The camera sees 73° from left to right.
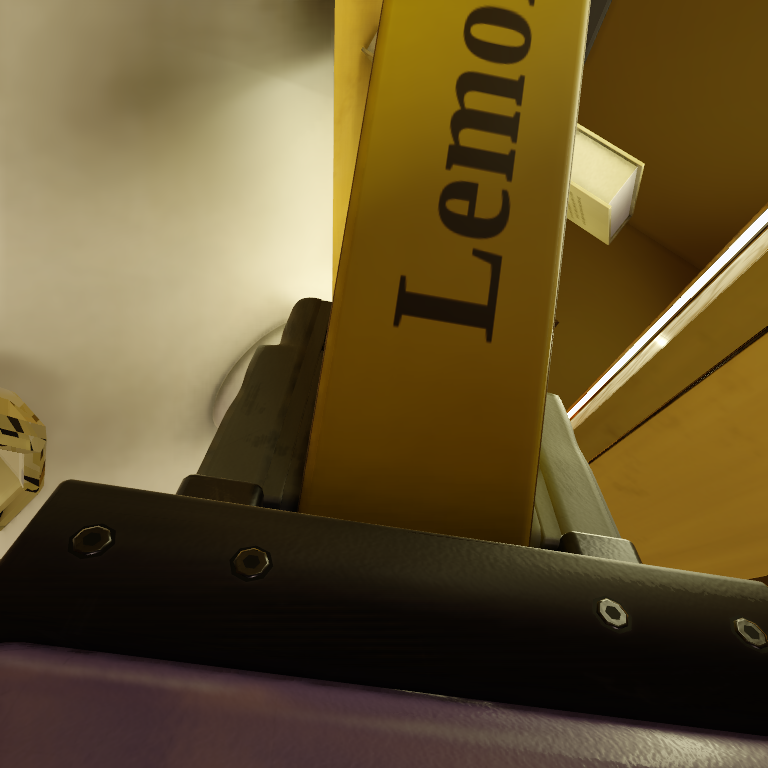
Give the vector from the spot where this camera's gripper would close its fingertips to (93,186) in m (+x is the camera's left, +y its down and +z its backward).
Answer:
(0.122, -0.071, -0.057)

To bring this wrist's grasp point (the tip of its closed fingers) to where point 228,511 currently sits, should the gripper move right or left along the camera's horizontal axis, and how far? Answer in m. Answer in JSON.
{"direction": "left", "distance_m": 0.024}

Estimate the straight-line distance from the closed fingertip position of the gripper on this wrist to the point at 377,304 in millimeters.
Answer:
71

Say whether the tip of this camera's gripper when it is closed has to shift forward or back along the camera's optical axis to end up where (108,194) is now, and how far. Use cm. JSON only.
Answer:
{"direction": "forward", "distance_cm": 6.4}

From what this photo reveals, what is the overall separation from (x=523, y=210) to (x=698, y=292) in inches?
14.27

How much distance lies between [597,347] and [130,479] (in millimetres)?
2299

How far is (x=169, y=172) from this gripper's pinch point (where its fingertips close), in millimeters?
155

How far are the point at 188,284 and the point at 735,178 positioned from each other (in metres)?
2.699

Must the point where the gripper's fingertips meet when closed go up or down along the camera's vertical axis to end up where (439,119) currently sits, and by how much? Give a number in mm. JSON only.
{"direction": "up", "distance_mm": 36}

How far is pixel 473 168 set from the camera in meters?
0.087

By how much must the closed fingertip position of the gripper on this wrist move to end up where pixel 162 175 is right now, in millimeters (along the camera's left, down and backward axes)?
(103, -85, -78)

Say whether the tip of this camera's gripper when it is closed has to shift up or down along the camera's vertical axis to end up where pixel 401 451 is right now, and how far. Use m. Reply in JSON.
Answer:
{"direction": "down", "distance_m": 0.018}

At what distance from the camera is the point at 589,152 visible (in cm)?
37.6

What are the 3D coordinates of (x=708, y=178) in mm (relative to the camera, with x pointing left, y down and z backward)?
(-1456, -922, -2342)

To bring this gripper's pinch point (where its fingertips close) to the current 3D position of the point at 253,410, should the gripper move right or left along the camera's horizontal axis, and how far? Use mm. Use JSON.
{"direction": "left", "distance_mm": 29}

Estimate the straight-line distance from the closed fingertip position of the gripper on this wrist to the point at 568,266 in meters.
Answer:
2.641

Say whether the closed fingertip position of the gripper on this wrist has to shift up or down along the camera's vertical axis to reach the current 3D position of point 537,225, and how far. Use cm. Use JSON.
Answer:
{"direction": "up", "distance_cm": 1.8}

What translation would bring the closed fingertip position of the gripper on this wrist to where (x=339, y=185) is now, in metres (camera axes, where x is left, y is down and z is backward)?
(0.051, -0.197, -0.384)

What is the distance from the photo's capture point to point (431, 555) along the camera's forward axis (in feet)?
0.214

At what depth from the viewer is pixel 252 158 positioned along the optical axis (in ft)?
0.875
